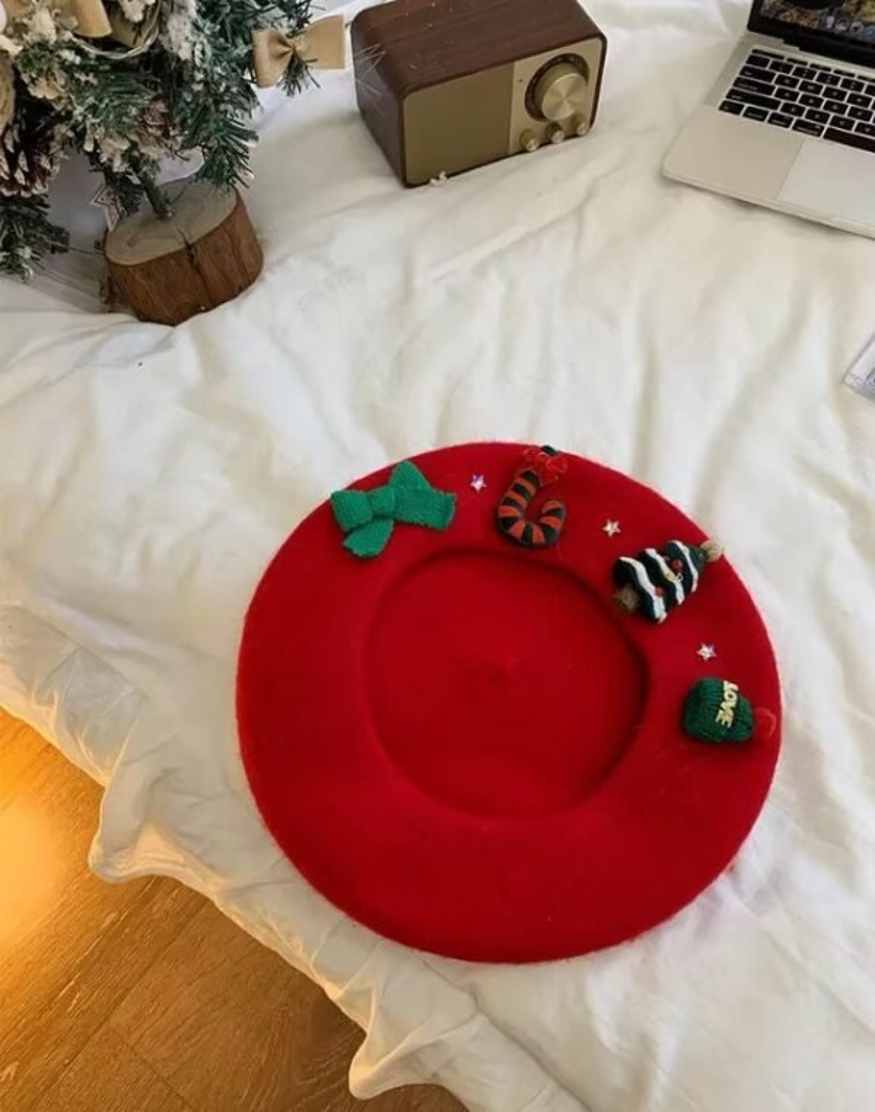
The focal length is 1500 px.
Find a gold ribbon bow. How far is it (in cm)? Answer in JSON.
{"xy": [301, 47], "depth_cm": 105.7}
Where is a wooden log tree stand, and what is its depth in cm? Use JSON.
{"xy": [184, 254], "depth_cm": 114.5}
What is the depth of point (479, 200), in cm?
123.5
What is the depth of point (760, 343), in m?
1.158
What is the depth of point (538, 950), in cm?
91.7
